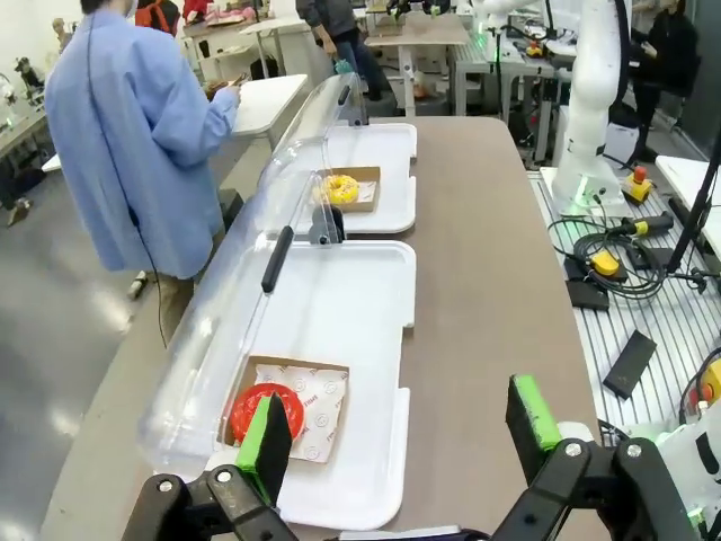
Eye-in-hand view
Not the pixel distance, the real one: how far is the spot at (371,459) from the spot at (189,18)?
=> Straight line: 493.4 cm.
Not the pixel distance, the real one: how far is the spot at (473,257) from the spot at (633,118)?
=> Straight line: 214.1 cm.
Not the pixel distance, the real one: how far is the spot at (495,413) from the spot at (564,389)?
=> Straight line: 10.5 cm.
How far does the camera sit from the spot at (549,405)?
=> Approximately 46.7 cm.
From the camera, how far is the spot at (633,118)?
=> Approximately 194.2 cm.
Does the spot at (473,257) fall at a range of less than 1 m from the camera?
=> yes
